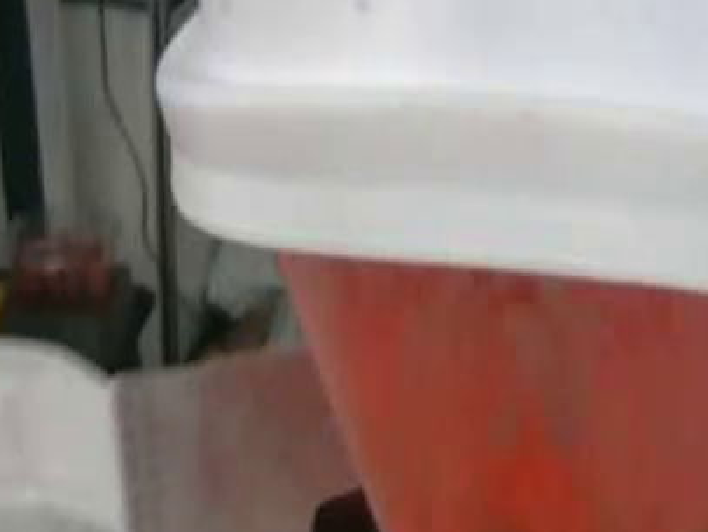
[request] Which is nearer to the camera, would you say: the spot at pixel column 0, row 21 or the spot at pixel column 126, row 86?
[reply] The spot at pixel column 0, row 21, it seems.
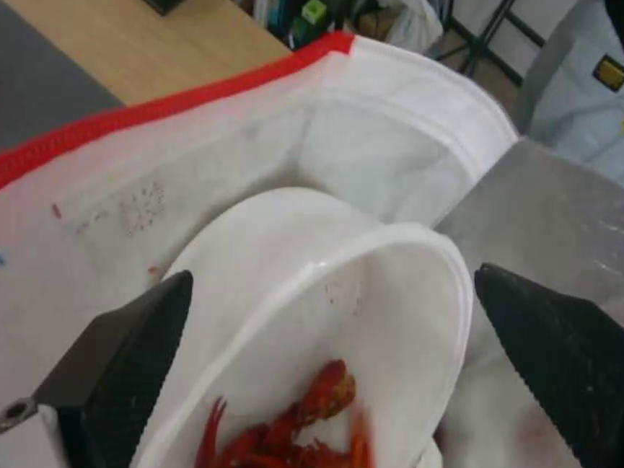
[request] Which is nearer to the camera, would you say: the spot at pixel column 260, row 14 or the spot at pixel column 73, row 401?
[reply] The spot at pixel column 73, row 401, it seems.
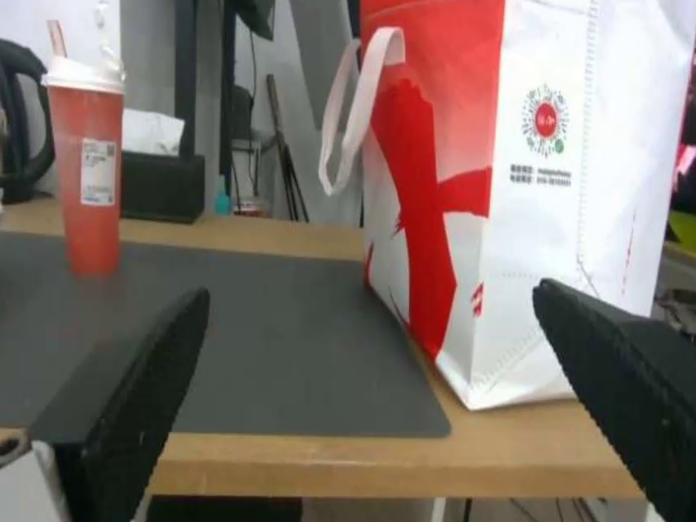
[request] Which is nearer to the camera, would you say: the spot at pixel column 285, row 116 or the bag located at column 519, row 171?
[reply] The bag located at column 519, row 171, it seems.
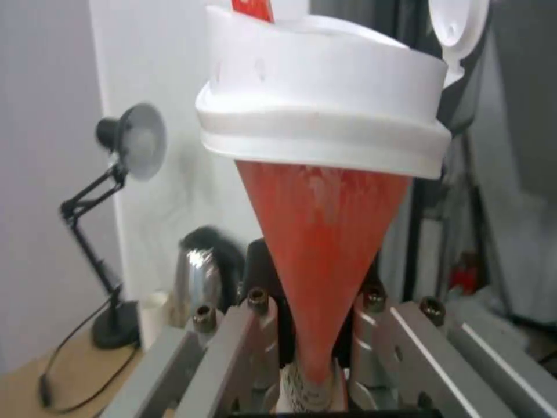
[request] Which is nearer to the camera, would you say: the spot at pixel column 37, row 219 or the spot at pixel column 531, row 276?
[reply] The spot at pixel column 37, row 219, it seems.
